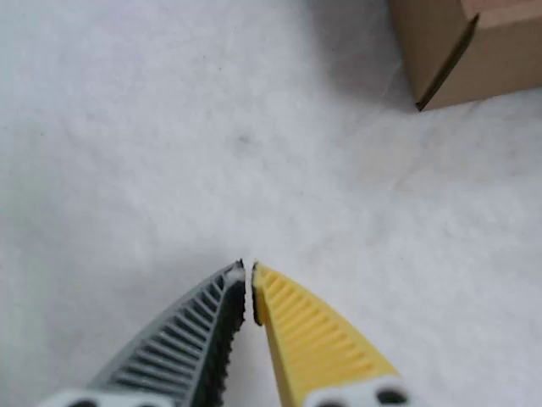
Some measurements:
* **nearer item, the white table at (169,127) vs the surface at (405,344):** the surface at (405,344)
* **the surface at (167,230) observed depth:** 0.170 metres
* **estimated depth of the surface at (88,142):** 0.181 metres
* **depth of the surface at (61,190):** 0.178 metres
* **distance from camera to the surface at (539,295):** 0.151 metres
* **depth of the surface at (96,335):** 0.165 metres
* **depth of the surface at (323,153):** 0.170 metres
